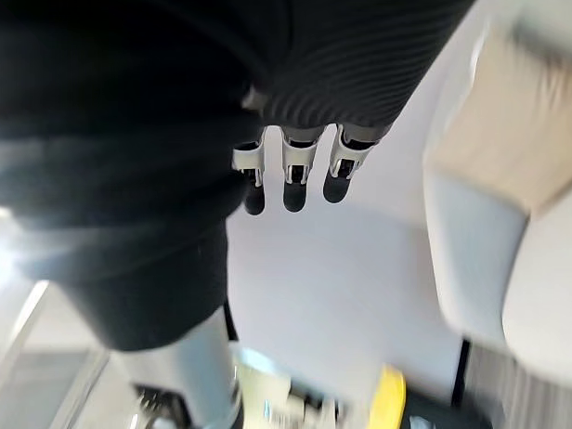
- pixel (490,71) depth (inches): 24
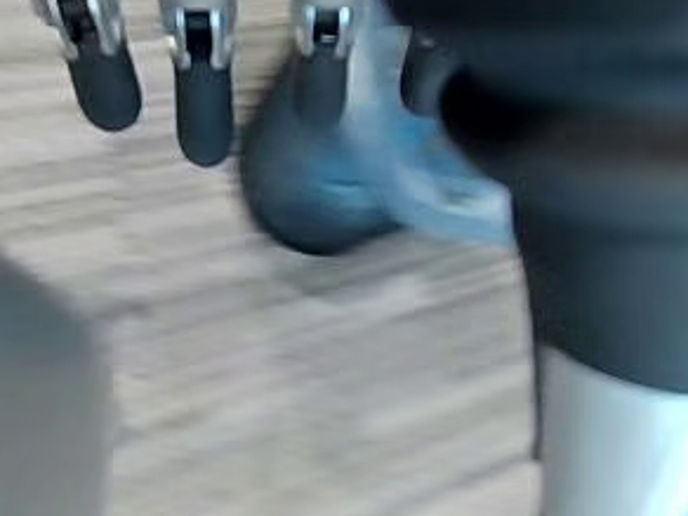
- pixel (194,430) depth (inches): 23
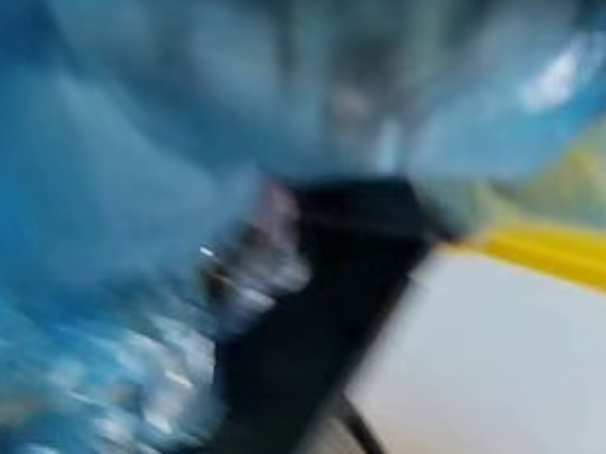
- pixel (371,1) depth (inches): 4
